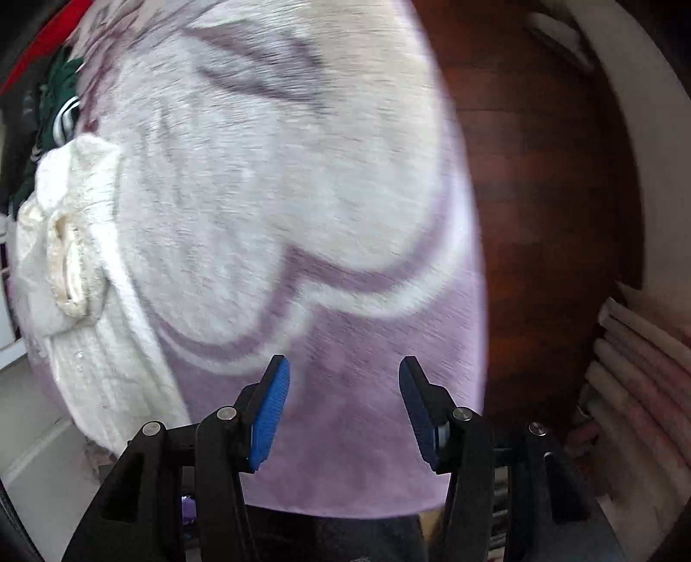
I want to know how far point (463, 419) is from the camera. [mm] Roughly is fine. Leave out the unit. 73
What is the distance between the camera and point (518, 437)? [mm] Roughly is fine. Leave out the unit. 63
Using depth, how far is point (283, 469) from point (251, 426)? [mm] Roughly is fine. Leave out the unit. 269
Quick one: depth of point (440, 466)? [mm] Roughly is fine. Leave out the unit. 66
